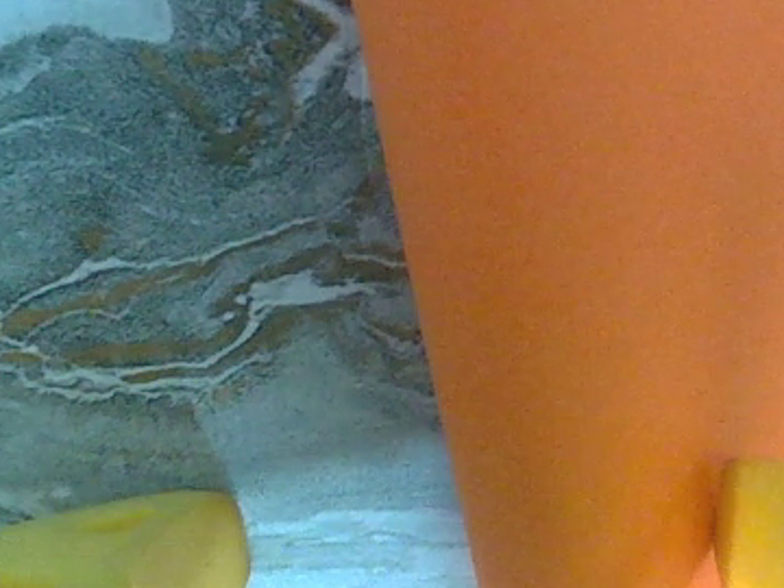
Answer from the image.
Operator: Straight-line distance, gripper fingertips to the paper at (724, 57)?
[1] 18 mm
[2] 55 mm
[3] 31 mm
[4] 10 mm
Robot: [2]
